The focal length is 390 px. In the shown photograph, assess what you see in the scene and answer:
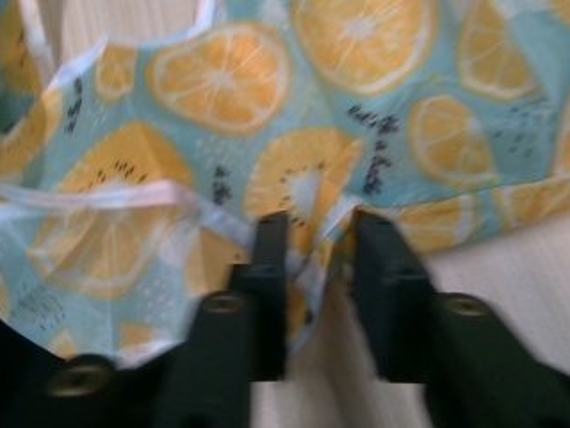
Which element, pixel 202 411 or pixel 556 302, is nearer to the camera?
pixel 202 411

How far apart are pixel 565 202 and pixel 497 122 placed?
0.093 feet

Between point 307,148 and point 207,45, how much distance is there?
0.174 ft

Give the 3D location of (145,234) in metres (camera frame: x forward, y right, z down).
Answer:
(0.107, -0.039, 0.006)

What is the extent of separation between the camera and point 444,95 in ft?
0.356

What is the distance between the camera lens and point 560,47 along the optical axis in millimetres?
107

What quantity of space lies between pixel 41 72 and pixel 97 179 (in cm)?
6.5

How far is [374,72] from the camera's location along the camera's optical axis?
0.377ft

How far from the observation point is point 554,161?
0.346 feet

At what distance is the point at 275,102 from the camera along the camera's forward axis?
11.8cm

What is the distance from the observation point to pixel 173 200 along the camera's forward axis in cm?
10.8

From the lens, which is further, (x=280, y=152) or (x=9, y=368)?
(x=9, y=368)

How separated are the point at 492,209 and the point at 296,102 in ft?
0.205

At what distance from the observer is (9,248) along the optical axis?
0.359 feet

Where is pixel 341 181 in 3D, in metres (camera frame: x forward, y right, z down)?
(0.102, 0.015, -0.009)

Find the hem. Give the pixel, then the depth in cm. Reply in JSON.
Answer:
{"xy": [317, 234], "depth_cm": 10.0}

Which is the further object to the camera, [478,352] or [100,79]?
[100,79]

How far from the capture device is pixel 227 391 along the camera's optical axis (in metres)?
0.052
